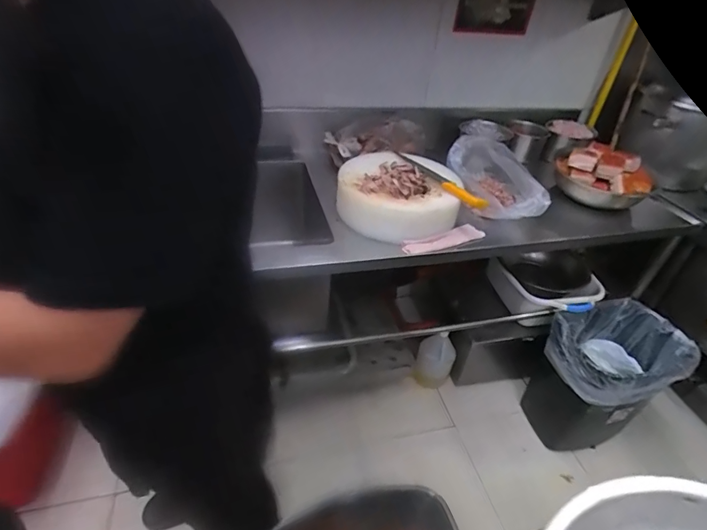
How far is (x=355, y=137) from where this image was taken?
1.388 meters

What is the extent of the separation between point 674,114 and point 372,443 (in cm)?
159.8

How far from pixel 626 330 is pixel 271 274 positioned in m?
1.269

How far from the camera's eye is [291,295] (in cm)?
108.1

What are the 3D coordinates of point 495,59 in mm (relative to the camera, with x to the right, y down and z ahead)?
(559, -811, 1621)

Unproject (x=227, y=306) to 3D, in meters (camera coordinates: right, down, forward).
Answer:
(-0.179, 0.058, 0.580)

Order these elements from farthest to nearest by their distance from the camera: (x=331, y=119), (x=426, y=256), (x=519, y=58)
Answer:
(x=519, y=58), (x=331, y=119), (x=426, y=256)

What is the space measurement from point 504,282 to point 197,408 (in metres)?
1.146

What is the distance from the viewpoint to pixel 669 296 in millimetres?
1528

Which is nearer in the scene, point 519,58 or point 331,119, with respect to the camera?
point 331,119

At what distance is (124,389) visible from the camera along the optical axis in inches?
24.50

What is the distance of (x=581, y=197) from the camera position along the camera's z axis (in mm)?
1325

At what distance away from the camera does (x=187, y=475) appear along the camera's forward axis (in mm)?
772

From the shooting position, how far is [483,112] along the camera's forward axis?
151.2cm

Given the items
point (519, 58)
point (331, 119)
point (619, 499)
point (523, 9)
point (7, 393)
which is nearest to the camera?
point (619, 499)

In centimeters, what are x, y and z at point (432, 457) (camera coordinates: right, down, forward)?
(28.5, 69.7, 148.5)

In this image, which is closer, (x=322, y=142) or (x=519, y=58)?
(x=322, y=142)

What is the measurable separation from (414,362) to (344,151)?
79.9 cm

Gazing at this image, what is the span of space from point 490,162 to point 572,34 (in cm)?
66.7

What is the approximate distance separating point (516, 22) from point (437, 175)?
777 millimetres

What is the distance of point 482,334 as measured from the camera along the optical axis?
1.440m

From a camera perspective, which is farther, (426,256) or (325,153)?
(325,153)

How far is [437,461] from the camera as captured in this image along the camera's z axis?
1.478 meters
